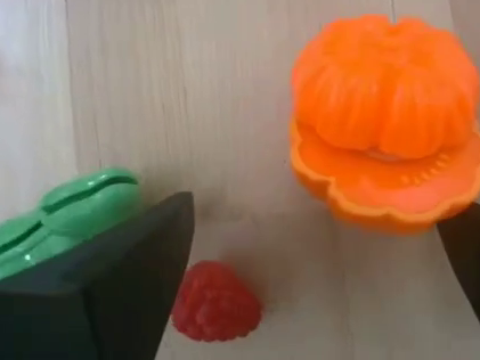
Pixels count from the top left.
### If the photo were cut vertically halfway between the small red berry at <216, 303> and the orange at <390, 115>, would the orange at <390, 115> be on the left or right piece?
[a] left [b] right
[b] right

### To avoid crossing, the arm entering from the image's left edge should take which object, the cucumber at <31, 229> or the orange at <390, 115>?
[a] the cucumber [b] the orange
[a] the cucumber

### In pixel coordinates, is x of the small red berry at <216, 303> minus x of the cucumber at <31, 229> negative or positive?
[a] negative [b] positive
[b] positive

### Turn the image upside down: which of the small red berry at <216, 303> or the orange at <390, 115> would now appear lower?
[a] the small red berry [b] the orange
[b] the orange

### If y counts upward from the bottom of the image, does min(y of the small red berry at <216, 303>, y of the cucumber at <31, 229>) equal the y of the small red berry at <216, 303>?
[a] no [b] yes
[b] yes

